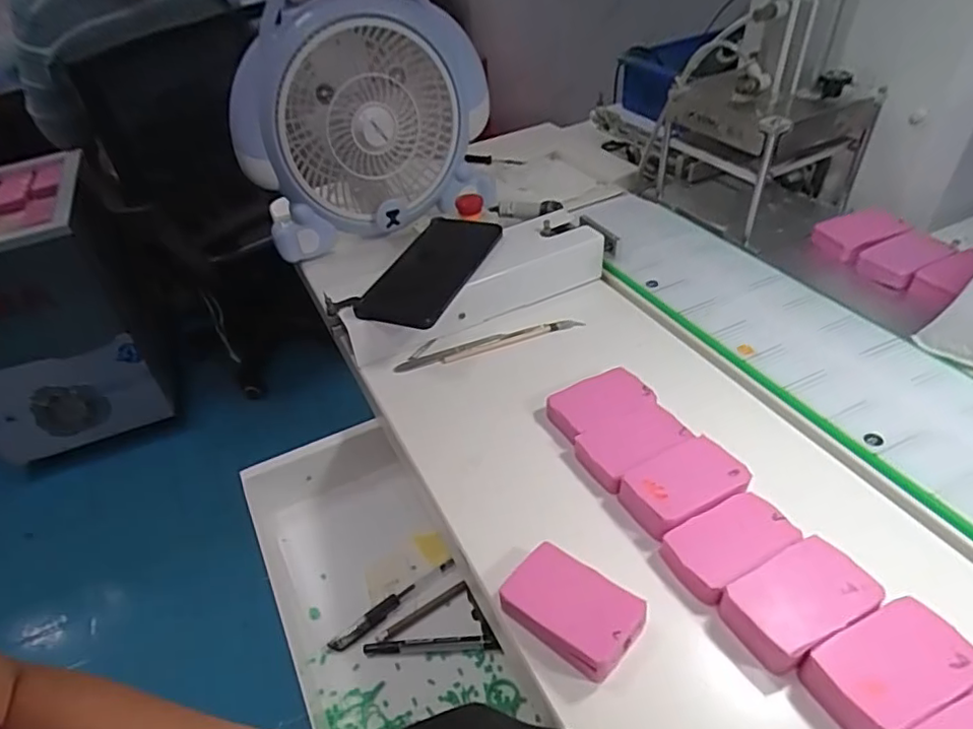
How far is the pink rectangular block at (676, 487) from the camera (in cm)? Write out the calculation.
Edge pixels: (631, 516), (735, 457)
True span ≈ 7.7 cm
Span in pixels = √((735 − 631)² + (516 − 457)²) = 120 px
Focal length ≈ 610 px
Depth = focal length × true span ÷ span in pixels = 610 × 7.7 ÷ 120 = 39.1 cm
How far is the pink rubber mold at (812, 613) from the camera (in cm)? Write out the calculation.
Edge pixels: (742, 644), (854, 561)
True span ≈ 7.5 cm
Span in pixels = √((854 − 742)² + (644 − 561)²) = 139 px
Depth = focal length × true span ÷ span in pixels = 610 × 7.5 ÷ 139 = 32.9 cm
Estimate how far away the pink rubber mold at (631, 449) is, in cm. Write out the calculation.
Edge pixels: (586, 471), (666, 409)
True span ≈ 7.0 cm
Span in pixels = √((666 − 586)² + (471 − 409)²) = 101 px
Depth = focal length × true span ÷ span in pixels = 610 × 7.0 ÷ 101 = 42.3 cm
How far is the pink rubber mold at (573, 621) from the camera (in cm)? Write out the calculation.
Edge pixels: (516, 566), (628, 650)
True span ≈ 7.8 cm
Span in pixels = √((628 − 516)² + (650 − 566)²) = 140 px
Depth = focal length × true span ÷ span in pixels = 610 × 7.8 ÷ 140 = 34.0 cm
